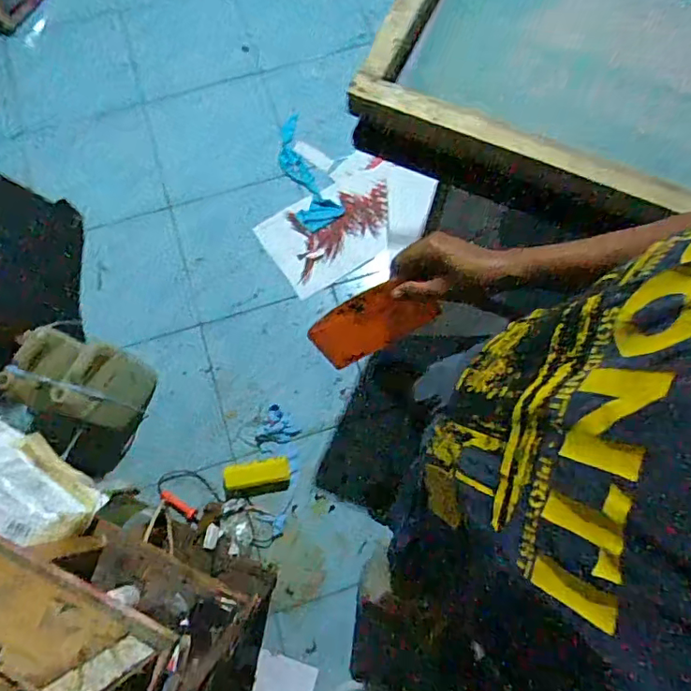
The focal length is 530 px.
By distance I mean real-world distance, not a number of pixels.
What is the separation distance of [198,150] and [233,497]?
0.97 m

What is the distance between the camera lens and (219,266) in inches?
59.84

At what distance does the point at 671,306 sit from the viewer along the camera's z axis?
0.884ft

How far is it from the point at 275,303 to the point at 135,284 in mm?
389

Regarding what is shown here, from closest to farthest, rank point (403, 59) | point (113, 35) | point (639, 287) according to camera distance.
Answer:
point (639, 287) < point (403, 59) < point (113, 35)

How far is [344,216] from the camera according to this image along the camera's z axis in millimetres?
1558

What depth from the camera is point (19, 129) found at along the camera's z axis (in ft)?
4.50

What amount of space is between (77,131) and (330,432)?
1042 millimetres

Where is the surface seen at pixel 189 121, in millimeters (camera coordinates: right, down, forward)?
(-430, -618, 1476)

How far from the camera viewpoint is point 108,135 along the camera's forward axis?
1443 millimetres

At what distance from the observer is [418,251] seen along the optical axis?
553 millimetres

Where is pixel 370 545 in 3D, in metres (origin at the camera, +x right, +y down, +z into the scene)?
(0.063, 0.507, 1.355)

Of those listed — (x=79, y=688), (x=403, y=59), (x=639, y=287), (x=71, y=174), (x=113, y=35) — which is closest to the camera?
(x=639, y=287)

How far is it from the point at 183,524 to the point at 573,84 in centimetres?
124.1

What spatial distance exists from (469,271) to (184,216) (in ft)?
4.02

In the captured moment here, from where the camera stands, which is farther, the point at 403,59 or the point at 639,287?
the point at 403,59

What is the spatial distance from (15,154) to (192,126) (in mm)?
457

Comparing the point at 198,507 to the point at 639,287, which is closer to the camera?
the point at 639,287

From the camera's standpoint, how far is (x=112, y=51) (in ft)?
4.37

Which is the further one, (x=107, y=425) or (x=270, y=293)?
(x=270, y=293)

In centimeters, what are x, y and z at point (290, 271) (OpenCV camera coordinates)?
(-15.7, -21.3, 153.4)

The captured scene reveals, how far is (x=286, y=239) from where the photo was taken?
1.55m

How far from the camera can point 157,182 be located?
1535mm
